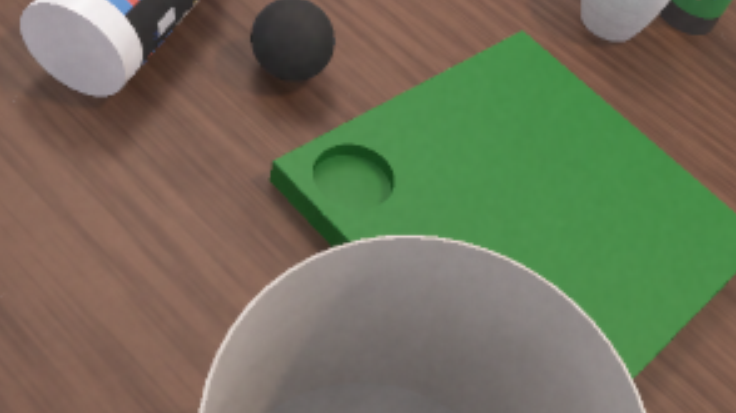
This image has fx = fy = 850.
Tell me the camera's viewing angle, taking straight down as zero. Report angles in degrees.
38
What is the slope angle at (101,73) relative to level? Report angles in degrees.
90
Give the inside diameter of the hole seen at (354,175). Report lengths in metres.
0.039
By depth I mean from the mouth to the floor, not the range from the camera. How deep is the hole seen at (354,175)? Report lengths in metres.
0.008
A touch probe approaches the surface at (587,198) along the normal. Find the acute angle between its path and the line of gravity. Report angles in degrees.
0
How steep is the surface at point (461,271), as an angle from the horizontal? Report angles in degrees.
90
